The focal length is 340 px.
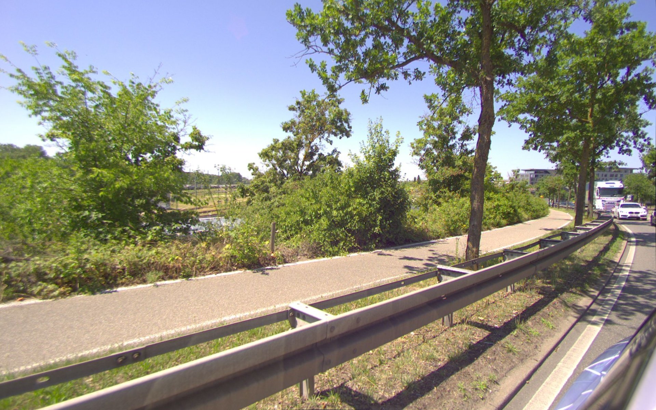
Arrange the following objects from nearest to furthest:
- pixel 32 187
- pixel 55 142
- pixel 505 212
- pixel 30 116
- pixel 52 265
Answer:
pixel 52 265, pixel 32 187, pixel 30 116, pixel 55 142, pixel 505 212

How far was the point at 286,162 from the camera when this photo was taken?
1717 centimetres

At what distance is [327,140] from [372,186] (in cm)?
841

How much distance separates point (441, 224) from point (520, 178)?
1385 inches

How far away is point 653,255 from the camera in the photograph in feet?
29.9

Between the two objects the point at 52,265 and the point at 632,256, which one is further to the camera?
the point at 632,256

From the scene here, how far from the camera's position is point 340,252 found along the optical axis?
7.48m

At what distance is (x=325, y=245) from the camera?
291 inches

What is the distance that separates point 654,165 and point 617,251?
52913 mm

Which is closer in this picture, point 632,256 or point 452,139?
point 632,256

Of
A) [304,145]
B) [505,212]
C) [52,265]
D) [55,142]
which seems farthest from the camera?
[505,212]

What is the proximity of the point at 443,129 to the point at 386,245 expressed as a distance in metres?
10.6

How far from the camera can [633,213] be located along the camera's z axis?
88.9 feet

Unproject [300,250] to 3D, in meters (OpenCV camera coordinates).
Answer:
(-0.49, 1.01, 7.24)

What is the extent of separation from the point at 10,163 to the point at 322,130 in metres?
12.3

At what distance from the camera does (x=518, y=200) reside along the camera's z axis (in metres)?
18.2

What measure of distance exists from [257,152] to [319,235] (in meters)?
8.79

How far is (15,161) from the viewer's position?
16.8ft

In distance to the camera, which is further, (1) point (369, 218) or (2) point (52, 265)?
(1) point (369, 218)

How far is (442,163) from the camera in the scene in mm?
17711

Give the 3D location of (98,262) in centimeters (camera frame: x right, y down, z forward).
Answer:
(-305, 80, 459)

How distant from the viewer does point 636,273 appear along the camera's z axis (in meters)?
6.98

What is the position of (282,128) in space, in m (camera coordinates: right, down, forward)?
(-2.08, -3.49, 17.10)
